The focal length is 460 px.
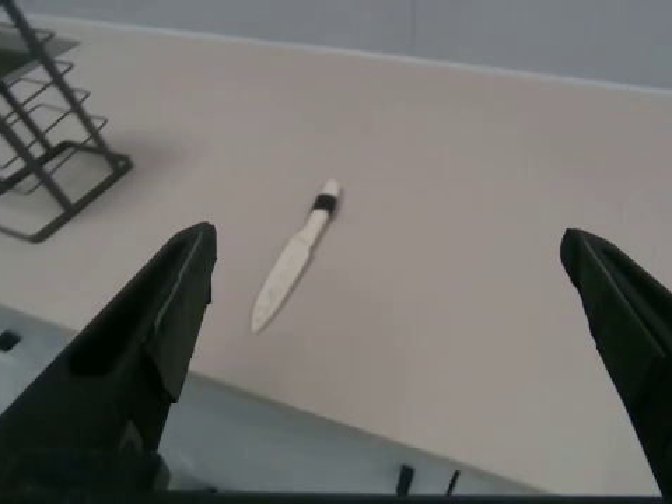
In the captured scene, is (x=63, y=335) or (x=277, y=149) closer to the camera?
(x=63, y=335)

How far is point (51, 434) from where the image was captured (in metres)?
0.067

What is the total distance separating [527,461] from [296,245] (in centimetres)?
27.3

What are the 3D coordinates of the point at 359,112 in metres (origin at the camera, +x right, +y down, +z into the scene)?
(0.033, -0.191, 0.627)

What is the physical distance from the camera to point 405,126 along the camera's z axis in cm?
60.1

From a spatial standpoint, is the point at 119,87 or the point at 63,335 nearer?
the point at 63,335

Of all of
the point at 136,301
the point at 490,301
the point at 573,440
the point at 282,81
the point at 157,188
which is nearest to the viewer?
the point at 136,301

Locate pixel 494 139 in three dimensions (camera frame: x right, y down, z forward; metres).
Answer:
(0.202, -0.143, 0.572)

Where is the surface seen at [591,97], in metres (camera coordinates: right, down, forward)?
(0.360, -0.218, 0.626)

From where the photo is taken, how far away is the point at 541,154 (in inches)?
21.45

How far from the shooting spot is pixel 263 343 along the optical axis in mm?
396

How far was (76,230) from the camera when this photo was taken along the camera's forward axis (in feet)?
1.646

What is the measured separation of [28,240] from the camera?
491 millimetres

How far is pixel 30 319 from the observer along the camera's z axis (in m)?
0.432

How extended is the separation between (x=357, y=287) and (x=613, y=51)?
50.0cm

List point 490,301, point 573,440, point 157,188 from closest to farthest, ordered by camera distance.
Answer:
1. point 573,440
2. point 490,301
3. point 157,188

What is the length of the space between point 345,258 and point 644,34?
0.500m

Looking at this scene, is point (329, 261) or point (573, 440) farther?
point (329, 261)

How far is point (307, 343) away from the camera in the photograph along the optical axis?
39.3 cm

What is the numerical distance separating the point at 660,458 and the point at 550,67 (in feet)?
2.262

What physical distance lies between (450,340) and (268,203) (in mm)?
249

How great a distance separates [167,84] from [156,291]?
0.708 meters

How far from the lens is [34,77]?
29.89 inches
